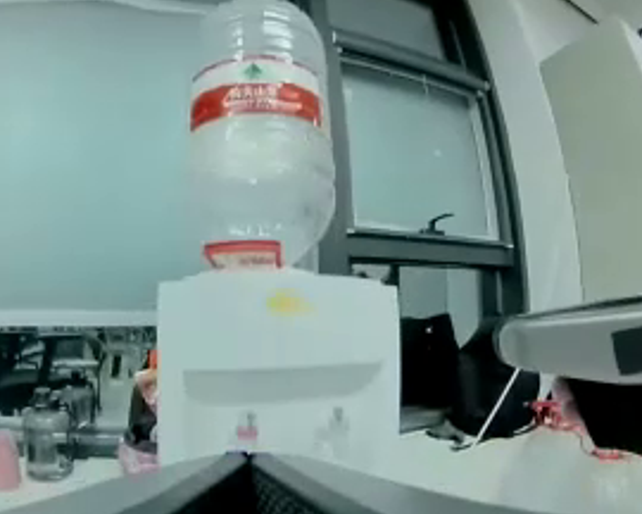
camera-to-dispenser at pixel (274, 362) distance - 37 centimeters
farther object (the spot at (388, 217) | the spot at (91, 343)) - The spot at (388, 217)
depth of the spot at (334, 365) - 40 centimeters
